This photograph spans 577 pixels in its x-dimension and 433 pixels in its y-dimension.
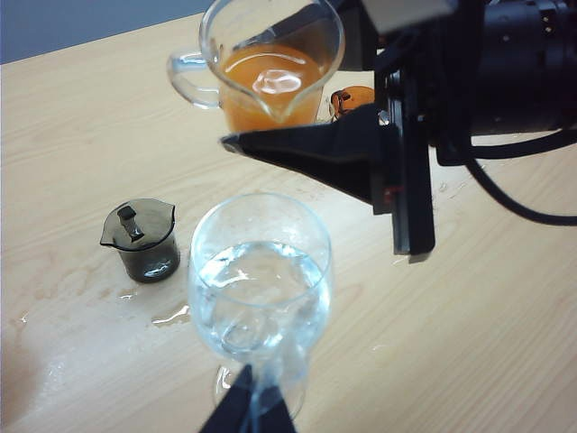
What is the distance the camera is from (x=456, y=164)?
7.08 inches

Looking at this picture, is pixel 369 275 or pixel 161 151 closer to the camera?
pixel 369 275

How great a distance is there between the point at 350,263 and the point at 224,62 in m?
0.28

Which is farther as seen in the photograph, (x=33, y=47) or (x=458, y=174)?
(x=33, y=47)

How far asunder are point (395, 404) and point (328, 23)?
0.29 m

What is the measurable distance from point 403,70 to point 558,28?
0.06m

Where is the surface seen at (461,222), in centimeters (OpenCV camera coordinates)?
(18.8, 0.5, 46.8)

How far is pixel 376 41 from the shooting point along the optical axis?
20.4 cm

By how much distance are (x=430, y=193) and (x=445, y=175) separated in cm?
37.0

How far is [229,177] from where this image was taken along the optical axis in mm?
487

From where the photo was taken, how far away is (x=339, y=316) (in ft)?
1.26

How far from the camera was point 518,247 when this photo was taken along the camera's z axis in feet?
1.48

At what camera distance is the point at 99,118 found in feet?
1.76

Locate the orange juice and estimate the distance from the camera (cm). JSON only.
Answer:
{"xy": [271, 86], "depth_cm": 18.1}

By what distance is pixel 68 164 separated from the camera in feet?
1.58

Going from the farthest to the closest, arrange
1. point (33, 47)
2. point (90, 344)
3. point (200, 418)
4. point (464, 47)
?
point (33, 47)
point (90, 344)
point (200, 418)
point (464, 47)

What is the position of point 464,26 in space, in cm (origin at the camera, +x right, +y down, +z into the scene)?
(6.2, -7.0, 15.0)

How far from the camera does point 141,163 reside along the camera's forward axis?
491 mm
